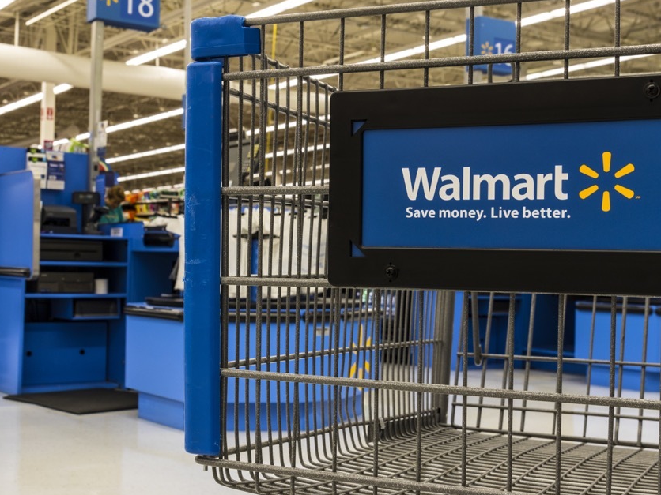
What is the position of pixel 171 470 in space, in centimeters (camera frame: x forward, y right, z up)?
(375, -66, -93)

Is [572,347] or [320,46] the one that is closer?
[572,347]

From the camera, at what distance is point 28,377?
601 cm

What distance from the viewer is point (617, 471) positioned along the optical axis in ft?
4.44

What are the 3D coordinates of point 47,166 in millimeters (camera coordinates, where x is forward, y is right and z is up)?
(6464, -2044, 582)

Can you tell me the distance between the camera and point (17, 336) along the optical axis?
587cm

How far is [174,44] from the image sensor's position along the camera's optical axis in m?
14.5

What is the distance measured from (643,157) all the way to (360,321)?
26.3 inches

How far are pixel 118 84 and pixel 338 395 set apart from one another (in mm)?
14920

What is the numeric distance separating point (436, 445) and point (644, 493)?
37 centimetres

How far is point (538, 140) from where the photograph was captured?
3.21ft

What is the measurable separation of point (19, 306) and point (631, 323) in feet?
13.8

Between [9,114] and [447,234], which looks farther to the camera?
[9,114]

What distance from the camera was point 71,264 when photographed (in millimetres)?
6072

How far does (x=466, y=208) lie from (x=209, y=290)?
0.36 m

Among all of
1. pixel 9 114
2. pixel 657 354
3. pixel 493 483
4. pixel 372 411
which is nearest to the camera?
pixel 493 483

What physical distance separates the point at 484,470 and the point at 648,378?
5.43m

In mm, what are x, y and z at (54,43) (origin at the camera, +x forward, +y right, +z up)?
(17397, -5339, 3952)

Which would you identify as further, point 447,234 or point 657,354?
point 657,354

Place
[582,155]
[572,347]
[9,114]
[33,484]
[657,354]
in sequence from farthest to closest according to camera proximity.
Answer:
1. [9,114]
2. [572,347]
3. [657,354]
4. [33,484]
5. [582,155]

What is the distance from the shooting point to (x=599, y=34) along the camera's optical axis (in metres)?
16.3

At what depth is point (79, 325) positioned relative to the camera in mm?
6313

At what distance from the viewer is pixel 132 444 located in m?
4.29
